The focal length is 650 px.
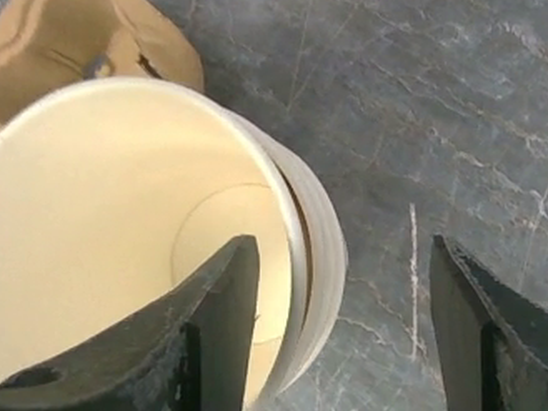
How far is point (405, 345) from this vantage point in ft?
0.96

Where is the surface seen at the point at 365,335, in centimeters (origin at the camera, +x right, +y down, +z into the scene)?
(4.2, 5.9, 29.7)

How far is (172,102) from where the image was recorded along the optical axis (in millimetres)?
161

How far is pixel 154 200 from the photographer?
23.2 cm

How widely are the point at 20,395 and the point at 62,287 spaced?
0.13m

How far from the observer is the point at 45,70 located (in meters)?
0.31

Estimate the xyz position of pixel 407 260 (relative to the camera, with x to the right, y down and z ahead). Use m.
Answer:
(0.061, 0.025, 0.295)

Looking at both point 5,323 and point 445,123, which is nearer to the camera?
point 5,323

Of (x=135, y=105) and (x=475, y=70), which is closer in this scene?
(x=135, y=105)

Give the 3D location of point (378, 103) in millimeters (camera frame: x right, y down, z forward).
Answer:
(50, -48, 303)

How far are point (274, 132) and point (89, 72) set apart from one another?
97 mm

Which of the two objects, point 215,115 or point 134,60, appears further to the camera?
point 134,60

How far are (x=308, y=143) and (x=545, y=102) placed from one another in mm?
112

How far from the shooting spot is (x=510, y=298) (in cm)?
10.2

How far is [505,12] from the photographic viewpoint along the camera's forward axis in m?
0.29

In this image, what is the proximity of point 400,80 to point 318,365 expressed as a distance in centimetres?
13.7

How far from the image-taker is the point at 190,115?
16.9cm

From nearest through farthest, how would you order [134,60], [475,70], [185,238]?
[185,238] → [475,70] → [134,60]

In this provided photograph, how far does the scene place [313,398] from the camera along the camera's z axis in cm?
30.0

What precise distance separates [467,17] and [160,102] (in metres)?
0.19

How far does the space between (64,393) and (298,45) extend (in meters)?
0.26

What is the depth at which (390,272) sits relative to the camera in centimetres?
29.6

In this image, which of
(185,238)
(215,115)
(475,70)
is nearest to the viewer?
(215,115)
